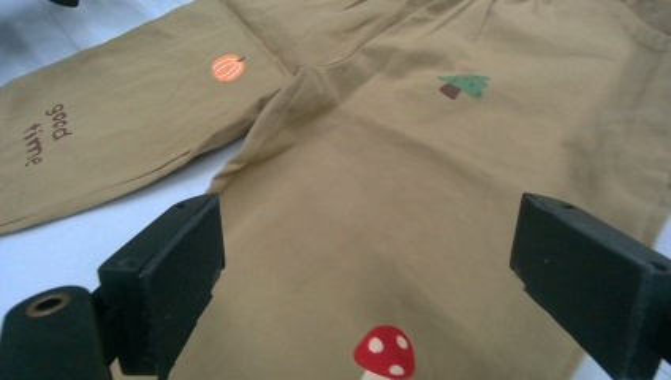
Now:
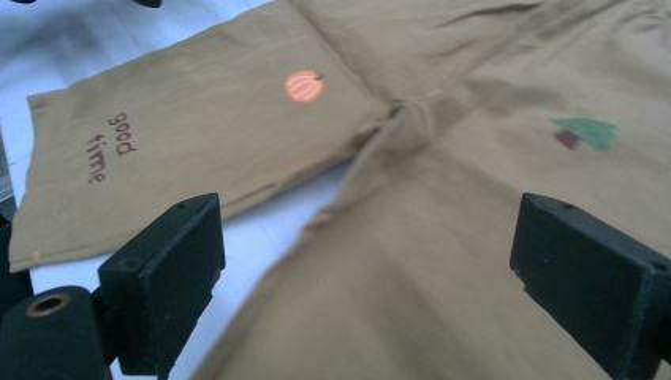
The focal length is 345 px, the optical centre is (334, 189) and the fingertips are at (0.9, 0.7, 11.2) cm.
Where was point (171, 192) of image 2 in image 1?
[105, 167]
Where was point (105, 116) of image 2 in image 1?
[43, 108]
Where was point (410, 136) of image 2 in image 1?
[310, 96]
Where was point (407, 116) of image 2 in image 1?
[303, 77]
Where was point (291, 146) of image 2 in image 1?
[212, 117]
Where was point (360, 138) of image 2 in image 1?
[265, 101]
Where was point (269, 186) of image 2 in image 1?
[190, 150]
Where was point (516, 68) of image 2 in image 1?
[409, 37]
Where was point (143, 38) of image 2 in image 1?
[76, 39]
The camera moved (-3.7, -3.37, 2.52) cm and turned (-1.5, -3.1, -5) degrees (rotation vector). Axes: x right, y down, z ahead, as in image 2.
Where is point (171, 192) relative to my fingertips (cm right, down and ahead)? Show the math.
In image 1: (105, 167)
Lens distortion: small
Corrected for the turn = (105, 167) rotated by (1.5, 3.1, 5) degrees = (133, 140)
Disparity in y = 140 - 192 = -52 px
Pixels from centre = 140 - 189 = -49 px
Depth = (focal length · move down - pixels from centre · move ahead) / disparity = (345 · (-3.37) - (-49) · 2.52) / (-52) = (-1162.65 - (-123.48)) / (-52) = -1039.17 / (-52) = 20.0 cm
Right of the camera = (x - centre x) · depth / focal length = (171 - 334) · 20.0 / 345 = -9.4 cm
Down from the camera = (y - centre y) · depth / focal length = (192 - 189) · 20.0 / 345 = 0.2 cm
Offset = (right, down, depth) - fingertips = (-9.4, 0.2, 20.0) - (0.9, 0.7, 11.2) = (-10.3, -0.5, 8.8) cm
Between the fingers? no
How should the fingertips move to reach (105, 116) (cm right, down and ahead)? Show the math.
In image 1: (43, 108)
Lens distortion: small
Corrected for the turn = (43, 108) rotated by (1.5, 3.1, 5) degrees = (80, 79)
Disparity in y = 79 - 116 = -37 px
Pixels from centre = 79 - 189 = -110 px
Depth = (focal length · move down - pixels from centre · move ahead) / disparity = (345 · (-3.37) - (-110) · 2.52) / (-37) = (-1162.65 - (-277.2)) / (-37) = -885.45 / (-37) = 23.9 cm
Right of the camera = (x - centre x) · depth / focal length = (105 - 334) · 23.9 / 345 = -15.9 cm
Down from the camera = (y - centre y) · depth / focal length = (116 - 189) · 23.9 / 345 = -5.1 cm
Offset = (right, down, depth) - fingertips = (-15.9, -5.1, 23.9) - (0.9, 0.7, 11.2) = (-16.8, -5.8, 12.7) cm
Between the fingers? no
